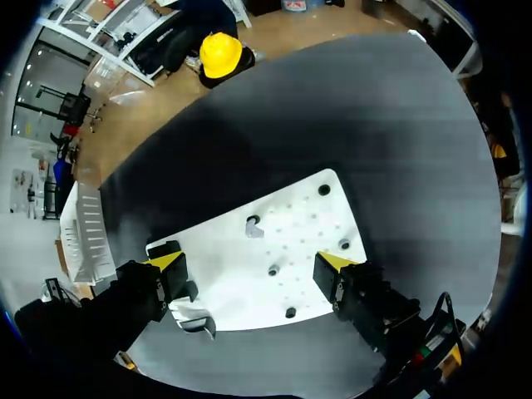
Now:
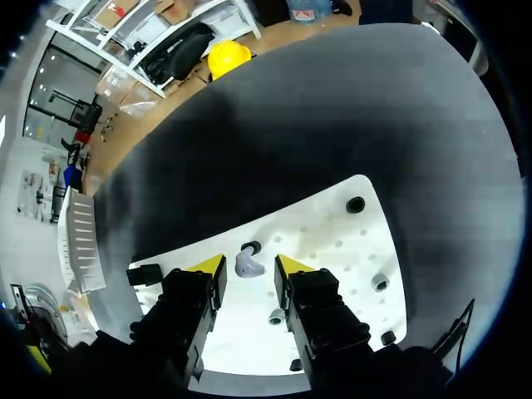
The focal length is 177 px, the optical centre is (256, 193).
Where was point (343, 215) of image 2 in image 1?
[316, 197]
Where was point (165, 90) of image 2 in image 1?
[155, 79]
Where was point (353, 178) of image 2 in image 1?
[323, 171]
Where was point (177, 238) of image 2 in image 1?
[192, 218]
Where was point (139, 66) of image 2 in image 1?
[128, 56]
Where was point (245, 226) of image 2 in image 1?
[248, 205]
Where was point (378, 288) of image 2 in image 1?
[342, 248]
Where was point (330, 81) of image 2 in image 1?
[312, 94]
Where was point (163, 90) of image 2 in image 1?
[152, 79]
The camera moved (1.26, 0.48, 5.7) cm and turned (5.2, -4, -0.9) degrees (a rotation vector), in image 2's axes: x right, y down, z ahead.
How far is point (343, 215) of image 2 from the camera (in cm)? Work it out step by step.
In image 1: (316, 197)
Lens distortion: too large to triangulate
Depth ≈ 11.3 cm
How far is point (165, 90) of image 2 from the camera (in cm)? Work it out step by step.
In image 1: (155, 79)
Lens distortion: too large to triangulate
Depth ≈ 146.0 cm
